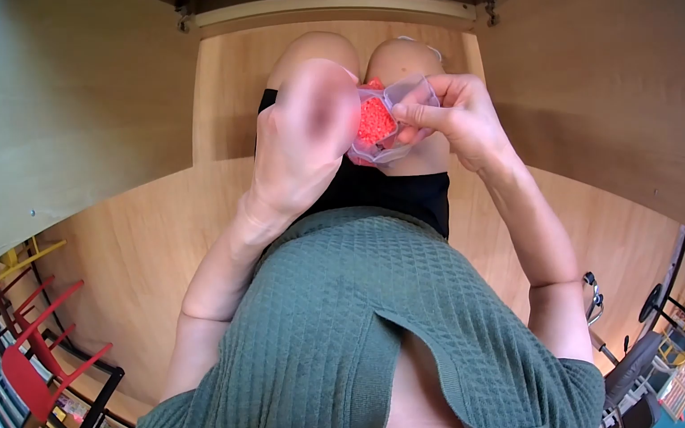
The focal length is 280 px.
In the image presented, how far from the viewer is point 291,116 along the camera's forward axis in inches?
7.29

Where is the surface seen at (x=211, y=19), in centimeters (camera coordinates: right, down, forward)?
(-35.5, -51.3, 53.3)

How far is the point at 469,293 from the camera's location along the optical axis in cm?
20.3

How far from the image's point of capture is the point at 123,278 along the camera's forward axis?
83.2 centimetres

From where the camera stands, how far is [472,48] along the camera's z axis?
630 millimetres

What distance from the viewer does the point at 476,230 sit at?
0.844 metres

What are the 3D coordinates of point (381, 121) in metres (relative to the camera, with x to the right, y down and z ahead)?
(0.039, -0.094, 0.265)

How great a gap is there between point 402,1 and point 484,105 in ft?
1.746

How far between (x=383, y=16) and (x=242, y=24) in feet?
1.210

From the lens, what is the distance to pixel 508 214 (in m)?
0.260

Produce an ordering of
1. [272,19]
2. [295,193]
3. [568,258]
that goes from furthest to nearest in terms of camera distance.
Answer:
[272,19] > [568,258] > [295,193]

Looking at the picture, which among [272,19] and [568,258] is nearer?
[568,258]

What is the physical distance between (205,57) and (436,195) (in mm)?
731

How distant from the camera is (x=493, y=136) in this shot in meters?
0.211

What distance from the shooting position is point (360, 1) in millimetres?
528

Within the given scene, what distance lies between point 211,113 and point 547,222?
80.3 centimetres

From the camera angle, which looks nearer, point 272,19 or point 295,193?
point 295,193

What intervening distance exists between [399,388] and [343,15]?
0.746 metres

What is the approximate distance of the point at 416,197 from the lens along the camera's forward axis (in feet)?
1.350

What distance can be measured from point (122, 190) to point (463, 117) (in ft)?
1.953

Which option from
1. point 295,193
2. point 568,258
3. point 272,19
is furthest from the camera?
point 272,19

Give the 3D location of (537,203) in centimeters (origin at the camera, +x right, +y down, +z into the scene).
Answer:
(20.2, -1.0, 23.2)
